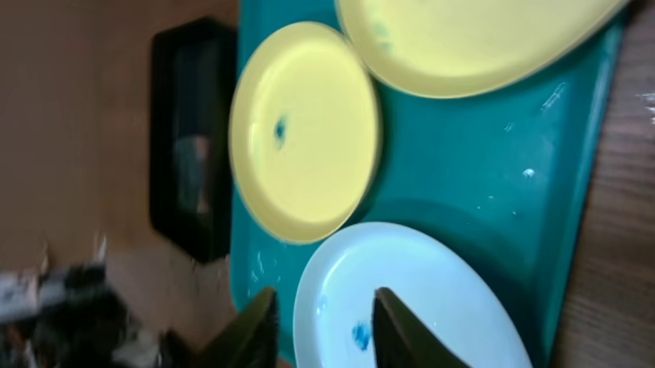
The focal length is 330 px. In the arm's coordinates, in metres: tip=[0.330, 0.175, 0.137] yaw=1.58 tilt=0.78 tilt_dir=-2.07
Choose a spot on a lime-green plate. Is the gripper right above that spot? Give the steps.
Lime-green plate: at (303, 121)
Spot straight below the gripper: (480, 225)
Offset right in the picture ≈ -0.153 m
Offset up in the picture ≈ 0.073 m
Picture right, in the arm's axes = (cos(yaw), sin(yaw)) = (cos(1.58), sin(1.58)) = (-0.009, 1.000)
Picture up, in the arm's axes = (-sin(yaw), cos(yaw)) = (-1.000, -0.009)
Move = offset right × picture right + offset up × picture up = -0.153 × (-0.009, 1.000) + 0.073 × (-1.000, -0.009) = (-0.072, -0.154) m
Goal = tip + move = (0.330, 0.175) + (-0.072, -0.154) = (0.258, 0.021) m
Length of the move = √((-0.072)² + (-0.154)²) = 0.170 m
Lined up (within 0.02 m)? 0.170 ≥ 0.02, so no
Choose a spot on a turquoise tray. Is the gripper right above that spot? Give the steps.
Turquoise tray: at (481, 182)
Spot straight below the gripper: (480, 225)
Offset right in the picture ≈ 0.000 m
Offset up in the picture ≈ 0.026 m
Picture right, in the arm's axes = (cos(yaw), sin(yaw)) = (cos(1.58), sin(1.58)) = (-0.009, 1.000)
Picture up, in the arm's axes = (-sin(yaw), cos(yaw)) = (-1.000, -0.009)
Move = offset right × picture right + offset up × picture up = 0.000 × (-0.009, 1.000) + 0.026 × (-1.000, -0.009) = (-0.026, 0.000) m
Goal = tip + move = (0.330, 0.175) + (-0.026, 0.000) = (0.304, 0.175) m
Length of the move = √((-0.026)² + 0.000²) = 0.026 m
Lined up (within 0.02 m)? 0.026 ≥ 0.02, so no
